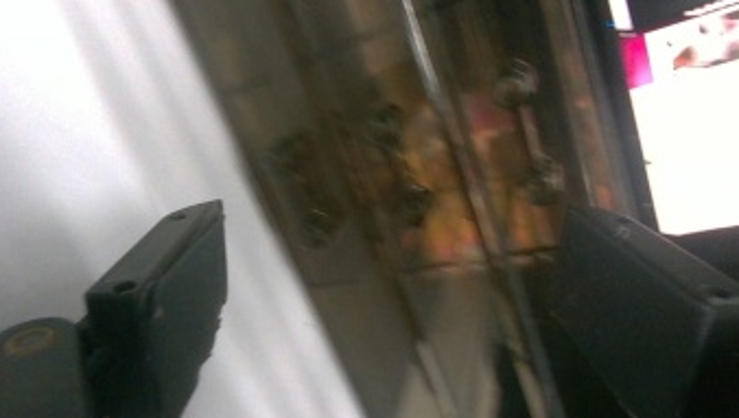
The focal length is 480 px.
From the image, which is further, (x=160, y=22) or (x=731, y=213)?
(x=731, y=213)

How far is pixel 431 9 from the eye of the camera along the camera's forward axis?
0.120 meters

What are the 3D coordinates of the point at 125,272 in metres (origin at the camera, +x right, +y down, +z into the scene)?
(-0.032, 0.008, 0.061)

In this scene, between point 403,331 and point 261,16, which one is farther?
point 403,331

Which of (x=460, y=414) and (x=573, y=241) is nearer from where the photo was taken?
(x=573, y=241)

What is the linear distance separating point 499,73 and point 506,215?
0.130ft

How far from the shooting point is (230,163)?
150mm

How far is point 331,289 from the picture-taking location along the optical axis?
0.545ft

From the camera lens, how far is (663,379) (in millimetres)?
73

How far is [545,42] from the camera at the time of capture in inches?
4.54

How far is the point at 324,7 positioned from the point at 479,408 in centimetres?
14.1

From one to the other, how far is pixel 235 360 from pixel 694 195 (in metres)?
1.719

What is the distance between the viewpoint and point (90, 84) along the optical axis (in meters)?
0.110

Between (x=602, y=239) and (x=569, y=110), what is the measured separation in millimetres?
46

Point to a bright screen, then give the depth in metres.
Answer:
(711, 108), 1.404 metres

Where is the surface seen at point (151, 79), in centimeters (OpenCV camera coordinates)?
(-6.0, -3.6, 12.8)

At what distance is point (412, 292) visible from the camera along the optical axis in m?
0.157

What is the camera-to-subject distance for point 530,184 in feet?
0.428
